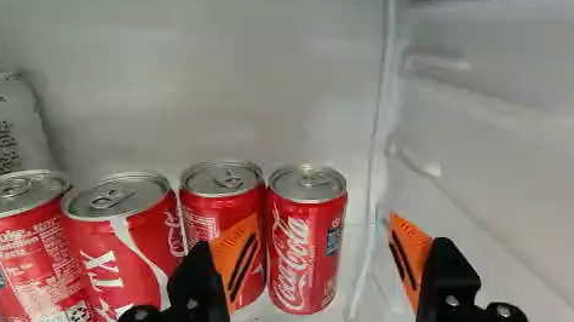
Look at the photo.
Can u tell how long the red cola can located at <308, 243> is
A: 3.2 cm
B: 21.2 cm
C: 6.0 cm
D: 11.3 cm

D

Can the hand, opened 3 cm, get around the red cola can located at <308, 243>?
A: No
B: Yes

A

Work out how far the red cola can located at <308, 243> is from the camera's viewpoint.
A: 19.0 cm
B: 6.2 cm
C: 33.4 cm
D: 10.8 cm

A

